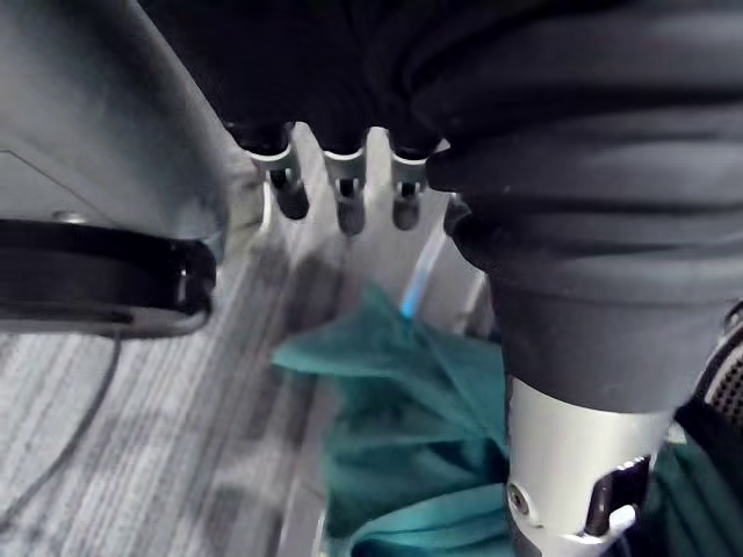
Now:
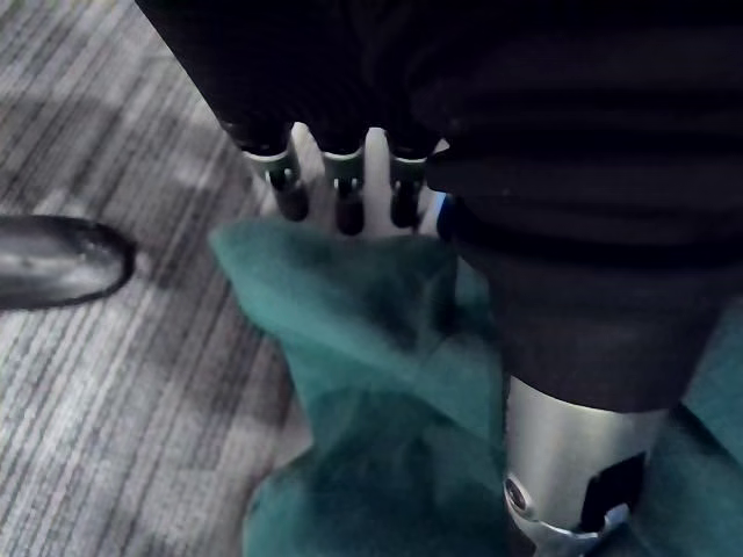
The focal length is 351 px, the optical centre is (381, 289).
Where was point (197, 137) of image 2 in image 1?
[250, 212]
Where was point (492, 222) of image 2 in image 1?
on the gripper
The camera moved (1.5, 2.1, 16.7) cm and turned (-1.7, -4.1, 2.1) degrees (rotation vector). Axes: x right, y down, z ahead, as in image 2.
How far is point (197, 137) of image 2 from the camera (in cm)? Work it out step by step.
Match in image 1: (250, 212)
Lens distortion: small
Corrected for the turn = (250, 212) rotated by (1.7, 4.1, -2.1) degrees = (274, 207)
Parallax in x = 274 - 197 = 77 px
Pixels from centre = 274 - 381 = -107 px
Depth = (focal length * move right - pixels from centre * move ahead) / parallax = (351 * 1.5 - (-107) * 16.7) / 77 = (526.5 - (-1786.9)) / 77 = 2313.4 / 77 = 30.0 cm
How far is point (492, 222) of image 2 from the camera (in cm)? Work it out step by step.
Match in image 1: it moves with the camera, so can't triangulate
Estimated depth ~ 6.5 cm
